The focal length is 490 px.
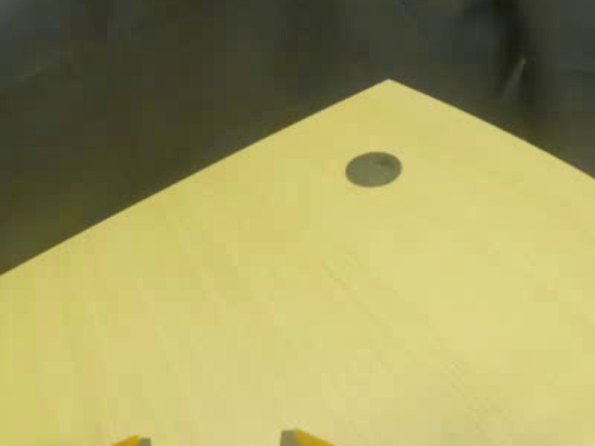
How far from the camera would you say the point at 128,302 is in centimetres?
43.5

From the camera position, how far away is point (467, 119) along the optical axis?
0.539 metres

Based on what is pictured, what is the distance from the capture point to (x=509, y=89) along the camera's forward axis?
0.733m

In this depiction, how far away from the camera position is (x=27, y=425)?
336 mm

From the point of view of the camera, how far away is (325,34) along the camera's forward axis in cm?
60.1

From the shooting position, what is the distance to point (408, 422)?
279 mm

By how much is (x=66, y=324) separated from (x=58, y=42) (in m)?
0.335

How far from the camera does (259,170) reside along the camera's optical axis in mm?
562

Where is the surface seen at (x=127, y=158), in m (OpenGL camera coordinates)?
(-0.199, 0.092, -0.558)

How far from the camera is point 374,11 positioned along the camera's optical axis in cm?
60.9

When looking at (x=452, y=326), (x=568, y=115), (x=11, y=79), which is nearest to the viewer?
(x=452, y=326)

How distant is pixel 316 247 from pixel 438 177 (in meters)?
0.148

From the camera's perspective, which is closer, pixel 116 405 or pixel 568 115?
pixel 116 405

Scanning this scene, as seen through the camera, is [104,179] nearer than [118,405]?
No

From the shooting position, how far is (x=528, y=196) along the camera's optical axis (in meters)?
0.413

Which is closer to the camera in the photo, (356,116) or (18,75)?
(18,75)

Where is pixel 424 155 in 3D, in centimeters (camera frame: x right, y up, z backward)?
(13.6, 8.2, -50.2)

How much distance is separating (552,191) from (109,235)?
47.3 centimetres

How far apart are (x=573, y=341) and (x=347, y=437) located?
6.75 inches

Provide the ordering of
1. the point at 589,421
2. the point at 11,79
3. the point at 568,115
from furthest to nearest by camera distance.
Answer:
the point at 568,115 → the point at 11,79 → the point at 589,421

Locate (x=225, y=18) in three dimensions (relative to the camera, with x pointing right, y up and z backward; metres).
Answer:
(-0.071, 0.272, -0.525)

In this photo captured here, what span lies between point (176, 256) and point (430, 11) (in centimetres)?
52.1

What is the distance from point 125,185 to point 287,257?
0.262m
